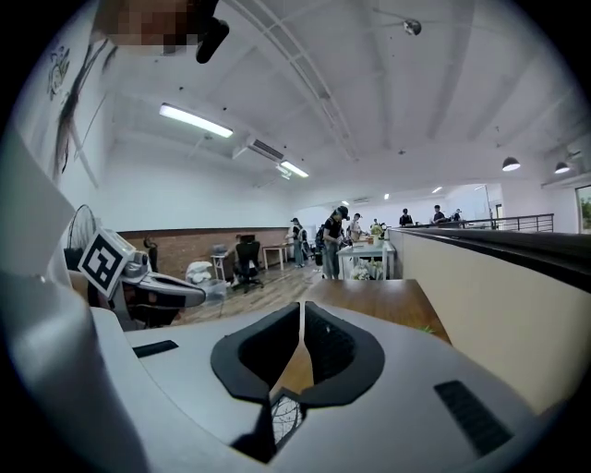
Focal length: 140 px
1. Compute the depth of point x=228, y=303 in camera coordinates. Give it in meters. Leave out the unit.
2.1
2. Compute the depth of point x=240, y=306 in camera coordinates. Give it in meters. Leave out the unit.
2.0
3. Compute the depth of point x=327, y=128 in camera coordinates. Give it in meters. Leave out the unit.
2.6
4. Compute the depth of point x=254, y=236 in camera coordinates. Give it in meters. Leave out the unit.
2.6
5. Compute the depth of point x=335, y=111 in camera coordinates. Give it in meters. Leave out the unit.
2.2
